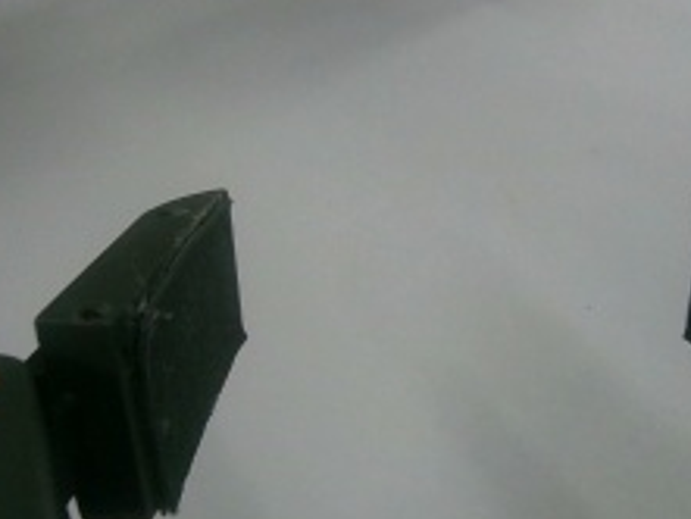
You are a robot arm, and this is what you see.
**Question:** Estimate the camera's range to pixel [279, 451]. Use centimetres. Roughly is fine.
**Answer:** 18 centimetres.

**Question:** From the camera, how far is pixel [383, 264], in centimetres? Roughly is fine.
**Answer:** 21 centimetres.

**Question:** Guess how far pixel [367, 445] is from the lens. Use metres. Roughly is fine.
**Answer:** 0.18 metres.

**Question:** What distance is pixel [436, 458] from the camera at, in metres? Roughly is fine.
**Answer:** 0.17 metres.

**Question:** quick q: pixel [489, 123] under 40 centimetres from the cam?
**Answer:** Yes.

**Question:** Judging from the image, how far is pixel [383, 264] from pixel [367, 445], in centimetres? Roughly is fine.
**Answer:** 6 centimetres.

